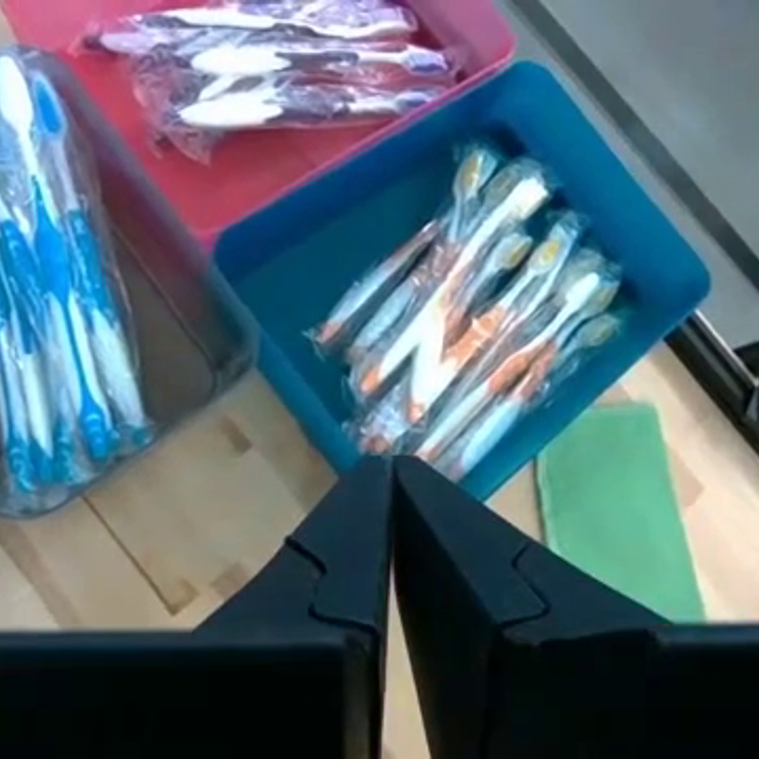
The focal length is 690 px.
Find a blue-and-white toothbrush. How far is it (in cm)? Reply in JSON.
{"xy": [114, 357], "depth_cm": 33.3}
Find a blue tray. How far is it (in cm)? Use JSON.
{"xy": [296, 251], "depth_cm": 41.8}
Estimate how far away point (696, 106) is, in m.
1.790
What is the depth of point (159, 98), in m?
0.384
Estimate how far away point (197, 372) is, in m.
0.385
